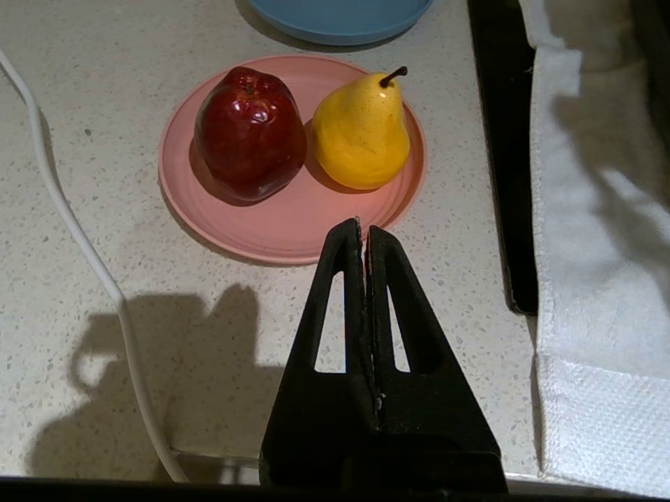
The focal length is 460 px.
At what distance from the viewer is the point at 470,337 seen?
0.303 metres

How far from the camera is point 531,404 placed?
28.5 centimetres

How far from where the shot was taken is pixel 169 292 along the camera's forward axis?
0.298 metres

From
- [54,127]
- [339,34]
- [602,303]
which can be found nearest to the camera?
[602,303]

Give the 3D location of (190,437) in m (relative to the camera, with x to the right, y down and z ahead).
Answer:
(-0.083, 0.108, 0.256)

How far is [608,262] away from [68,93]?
444 mm

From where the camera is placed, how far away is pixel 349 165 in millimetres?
313

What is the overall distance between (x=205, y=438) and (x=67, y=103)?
29.8 cm

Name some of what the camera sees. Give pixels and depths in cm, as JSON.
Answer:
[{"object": "pink plate", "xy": [284, 231], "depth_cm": 32.4}]

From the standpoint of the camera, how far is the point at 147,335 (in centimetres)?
28.3

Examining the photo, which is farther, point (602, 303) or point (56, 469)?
point (602, 303)

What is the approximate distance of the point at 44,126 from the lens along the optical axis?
356mm

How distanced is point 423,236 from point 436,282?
0.121ft

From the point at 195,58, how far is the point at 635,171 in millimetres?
384

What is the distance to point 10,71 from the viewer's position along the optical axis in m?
0.381

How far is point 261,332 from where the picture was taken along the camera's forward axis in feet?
0.954

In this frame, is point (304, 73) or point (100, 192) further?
point (304, 73)

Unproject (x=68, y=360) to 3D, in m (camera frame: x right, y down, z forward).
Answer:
(-0.164, 0.067, 0.270)
